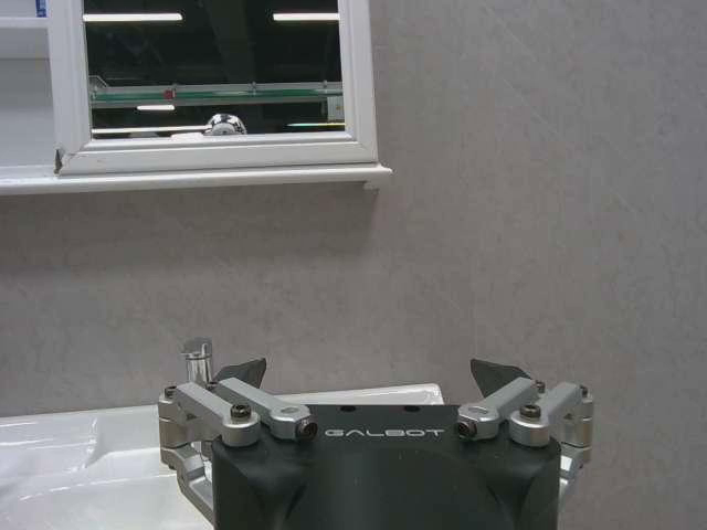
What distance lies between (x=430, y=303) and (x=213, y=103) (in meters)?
0.499

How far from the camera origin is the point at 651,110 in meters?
0.822

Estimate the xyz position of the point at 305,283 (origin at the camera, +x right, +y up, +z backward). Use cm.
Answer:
(-7.5, -2.7, -76.6)

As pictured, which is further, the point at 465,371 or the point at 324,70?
the point at 465,371

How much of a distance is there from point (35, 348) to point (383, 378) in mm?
603

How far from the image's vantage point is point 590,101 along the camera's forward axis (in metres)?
0.811

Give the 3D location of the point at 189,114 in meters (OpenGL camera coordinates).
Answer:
(-0.247, 0.240, -0.668)

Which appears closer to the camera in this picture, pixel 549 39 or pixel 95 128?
pixel 95 128

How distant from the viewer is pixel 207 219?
2.453ft

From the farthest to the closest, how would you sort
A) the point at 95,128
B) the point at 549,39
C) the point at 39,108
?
1. the point at 549,39
2. the point at 39,108
3. the point at 95,128

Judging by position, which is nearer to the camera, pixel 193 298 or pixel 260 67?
pixel 260 67

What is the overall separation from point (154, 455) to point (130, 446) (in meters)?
0.051

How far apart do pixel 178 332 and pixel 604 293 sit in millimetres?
795

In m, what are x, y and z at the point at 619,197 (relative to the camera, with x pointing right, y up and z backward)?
(0.522, 0.136, -0.819)

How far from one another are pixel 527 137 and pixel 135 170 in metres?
0.679

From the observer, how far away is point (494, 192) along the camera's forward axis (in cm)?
79.7

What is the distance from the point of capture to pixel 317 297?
76.9cm

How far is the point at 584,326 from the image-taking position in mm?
818

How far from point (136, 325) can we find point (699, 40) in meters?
1.182

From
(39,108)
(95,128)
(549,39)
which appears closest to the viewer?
(95,128)

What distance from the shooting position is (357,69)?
65.7 cm

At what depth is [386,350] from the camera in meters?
0.783

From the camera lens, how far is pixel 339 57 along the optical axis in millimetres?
673
